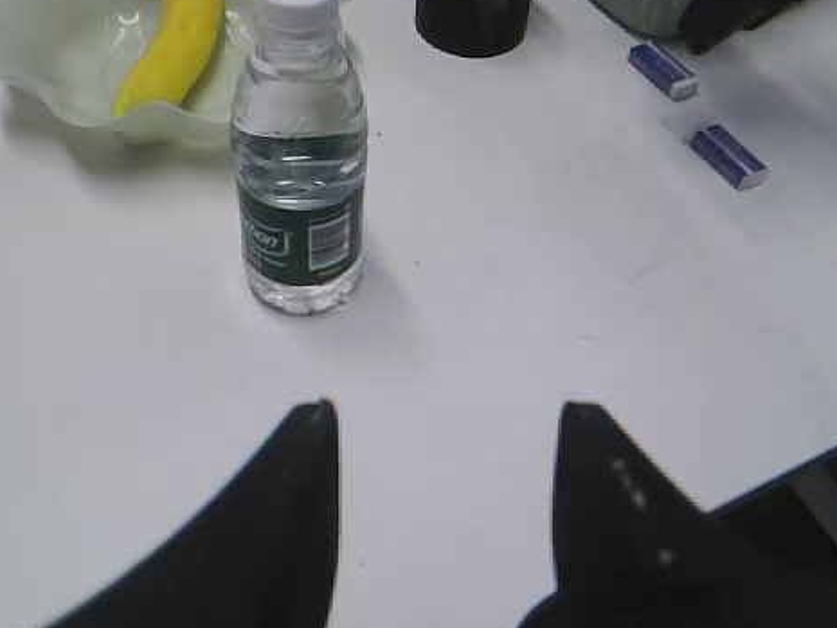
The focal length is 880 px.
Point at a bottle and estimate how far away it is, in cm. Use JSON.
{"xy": [301, 112], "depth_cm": 34.7}
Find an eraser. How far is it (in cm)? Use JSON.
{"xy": [648, 58], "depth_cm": 58.7}
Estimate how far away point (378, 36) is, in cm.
59.8
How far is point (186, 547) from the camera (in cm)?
8.2
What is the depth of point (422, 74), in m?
0.572
